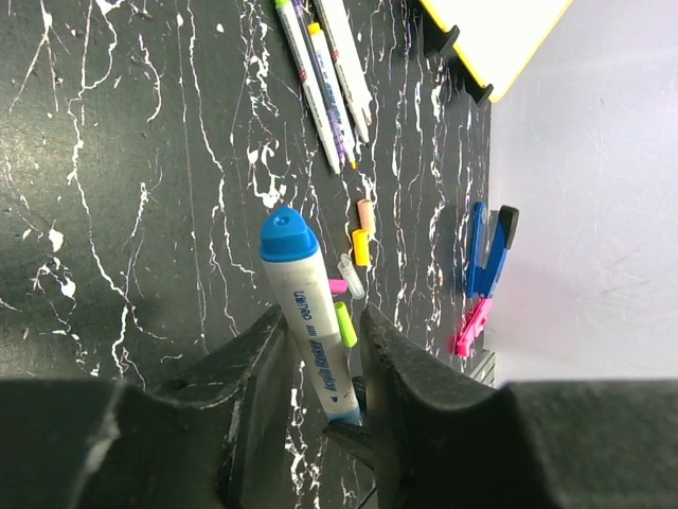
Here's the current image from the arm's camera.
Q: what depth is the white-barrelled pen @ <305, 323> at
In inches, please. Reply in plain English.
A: Around 4.5 in.
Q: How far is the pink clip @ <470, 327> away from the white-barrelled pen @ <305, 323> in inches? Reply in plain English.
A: They're about 23.1 in apart.
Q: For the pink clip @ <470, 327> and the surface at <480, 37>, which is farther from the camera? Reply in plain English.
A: That would be the pink clip @ <470, 327>.
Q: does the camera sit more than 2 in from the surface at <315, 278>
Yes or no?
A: yes
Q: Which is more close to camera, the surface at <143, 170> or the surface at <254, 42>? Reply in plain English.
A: The closer one is the surface at <143, 170>.
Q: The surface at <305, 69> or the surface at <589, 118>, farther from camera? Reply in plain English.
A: The surface at <589, 118> lies farther out.
